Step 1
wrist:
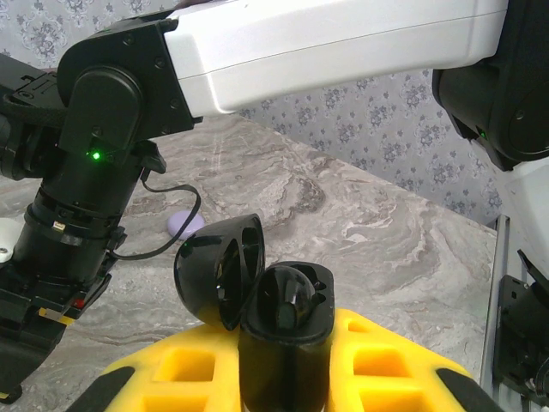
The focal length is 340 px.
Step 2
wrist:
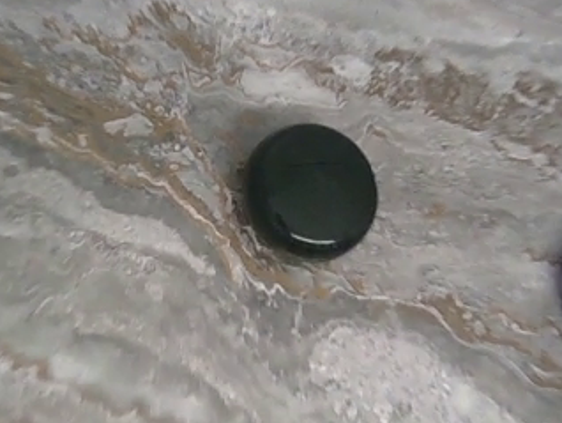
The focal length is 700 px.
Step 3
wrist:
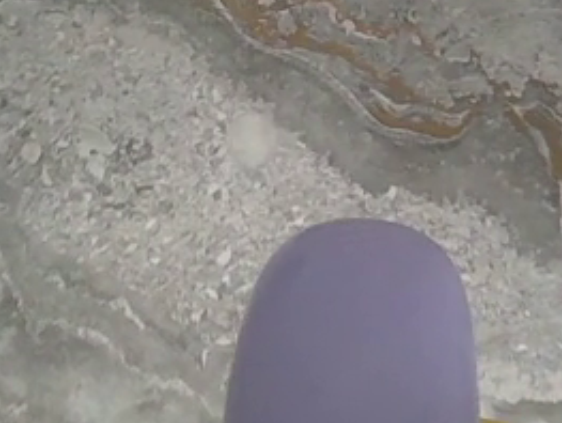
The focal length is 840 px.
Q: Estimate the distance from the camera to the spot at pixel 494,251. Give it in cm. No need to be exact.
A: Roughly 22 cm.
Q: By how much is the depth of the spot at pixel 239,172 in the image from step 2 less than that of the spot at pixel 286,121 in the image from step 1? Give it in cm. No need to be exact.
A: 62 cm.
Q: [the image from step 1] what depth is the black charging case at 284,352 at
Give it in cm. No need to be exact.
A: Roughly 6 cm.
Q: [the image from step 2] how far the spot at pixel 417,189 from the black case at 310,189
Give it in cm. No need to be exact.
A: Roughly 6 cm.
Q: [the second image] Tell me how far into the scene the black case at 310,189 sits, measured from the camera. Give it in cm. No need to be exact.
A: Roughly 24 cm.
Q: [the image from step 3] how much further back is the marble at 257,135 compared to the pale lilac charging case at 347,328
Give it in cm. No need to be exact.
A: Roughly 12 cm.
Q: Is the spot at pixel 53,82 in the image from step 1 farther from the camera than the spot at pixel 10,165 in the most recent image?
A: Yes.
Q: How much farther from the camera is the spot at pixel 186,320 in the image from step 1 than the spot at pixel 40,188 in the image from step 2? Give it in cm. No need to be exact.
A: 13 cm.
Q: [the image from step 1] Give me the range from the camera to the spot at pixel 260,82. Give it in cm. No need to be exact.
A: Roughly 19 cm.
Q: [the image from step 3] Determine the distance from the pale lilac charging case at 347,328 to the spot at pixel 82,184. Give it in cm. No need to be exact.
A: Roughly 12 cm.
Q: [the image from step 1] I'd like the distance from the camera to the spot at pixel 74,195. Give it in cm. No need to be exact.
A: Roughly 22 cm.
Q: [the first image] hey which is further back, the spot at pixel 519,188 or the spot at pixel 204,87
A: The spot at pixel 519,188.
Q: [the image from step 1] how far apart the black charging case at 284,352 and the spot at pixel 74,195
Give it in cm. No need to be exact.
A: Roughly 21 cm.
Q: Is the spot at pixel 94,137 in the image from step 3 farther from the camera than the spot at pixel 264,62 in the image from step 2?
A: No.
